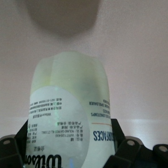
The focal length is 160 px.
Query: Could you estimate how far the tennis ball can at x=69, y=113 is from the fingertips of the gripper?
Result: 58mm.
